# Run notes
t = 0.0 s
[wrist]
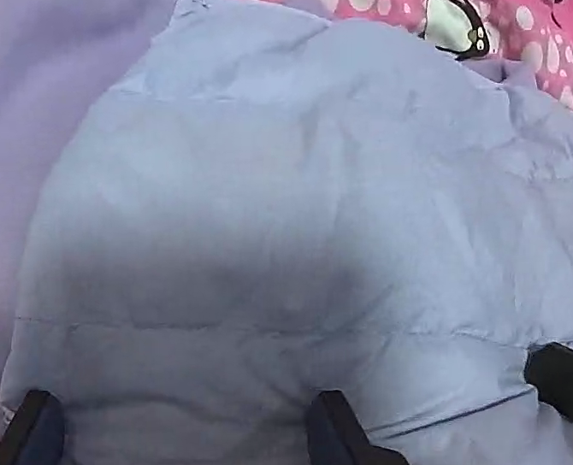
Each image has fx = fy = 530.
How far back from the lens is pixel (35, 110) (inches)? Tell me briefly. About 6.3 inches from the camera.
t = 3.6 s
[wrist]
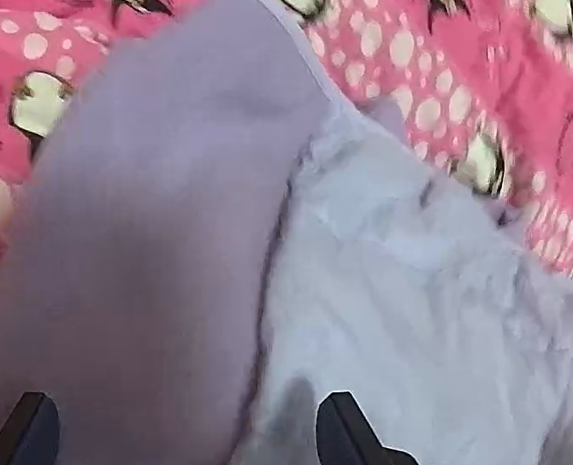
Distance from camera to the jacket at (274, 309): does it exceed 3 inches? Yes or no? yes
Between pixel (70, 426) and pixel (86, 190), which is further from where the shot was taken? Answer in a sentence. Pixel (86, 190) is farther.
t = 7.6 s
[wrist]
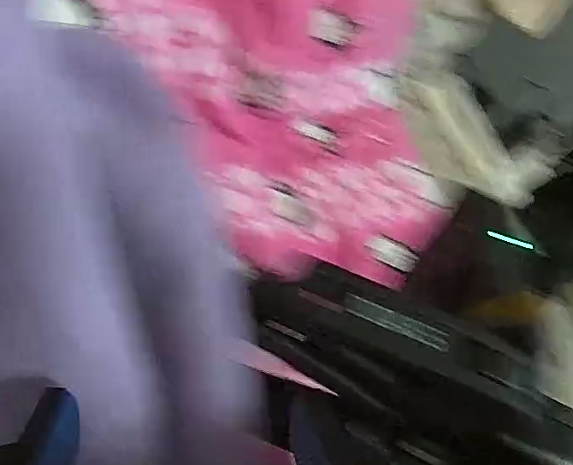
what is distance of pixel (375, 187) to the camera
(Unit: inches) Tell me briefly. Around 19.1 inches.
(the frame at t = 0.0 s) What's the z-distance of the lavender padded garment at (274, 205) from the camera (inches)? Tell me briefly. 5.0 inches or so.
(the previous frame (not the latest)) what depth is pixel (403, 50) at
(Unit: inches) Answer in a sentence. The depth is 12.4 inches.
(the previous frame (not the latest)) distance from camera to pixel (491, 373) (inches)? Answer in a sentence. Pixel (491, 373) sits about 7.4 inches away.
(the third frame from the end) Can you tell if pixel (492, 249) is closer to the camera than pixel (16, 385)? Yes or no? no
